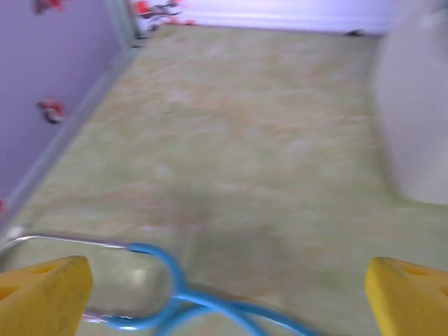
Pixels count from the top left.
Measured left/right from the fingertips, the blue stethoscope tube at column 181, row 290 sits 0.037 m to the left.
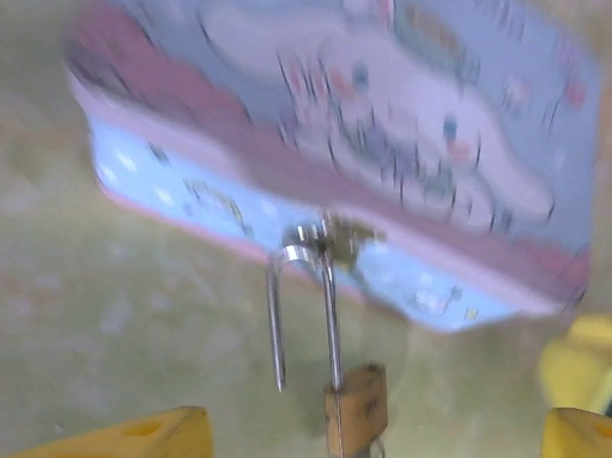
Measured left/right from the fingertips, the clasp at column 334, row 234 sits 0.014 m to the left.
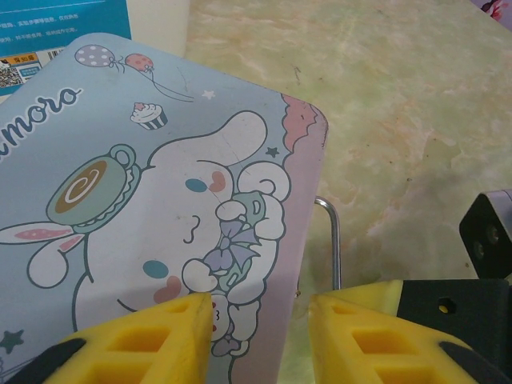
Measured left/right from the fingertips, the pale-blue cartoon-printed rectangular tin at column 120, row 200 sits 0.051 m to the left.
